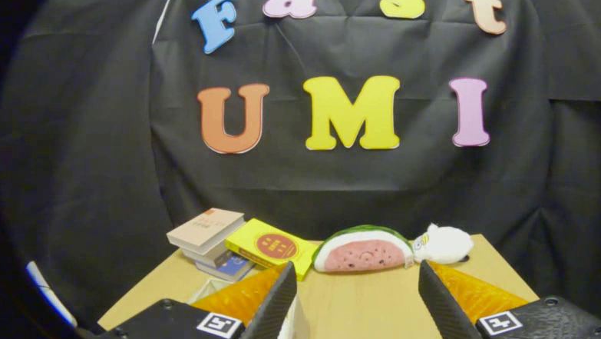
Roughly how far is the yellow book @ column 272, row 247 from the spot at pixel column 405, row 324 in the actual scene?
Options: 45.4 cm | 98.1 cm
45.4 cm
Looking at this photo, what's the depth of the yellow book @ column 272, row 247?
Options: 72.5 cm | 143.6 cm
72.5 cm
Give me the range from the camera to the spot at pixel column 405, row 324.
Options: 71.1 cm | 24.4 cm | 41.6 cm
41.6 cm
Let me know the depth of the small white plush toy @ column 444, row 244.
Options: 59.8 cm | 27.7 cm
59.8 cm
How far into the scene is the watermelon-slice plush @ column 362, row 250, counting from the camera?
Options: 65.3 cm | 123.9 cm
65.3 cm
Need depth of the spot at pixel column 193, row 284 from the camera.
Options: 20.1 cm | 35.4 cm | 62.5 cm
62.5 cm
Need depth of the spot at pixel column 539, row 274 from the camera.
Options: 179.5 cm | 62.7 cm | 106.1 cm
62.7 cm
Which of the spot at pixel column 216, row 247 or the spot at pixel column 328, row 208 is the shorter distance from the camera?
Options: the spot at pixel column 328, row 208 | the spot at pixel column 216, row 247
the spot at pixel column 216, row 247
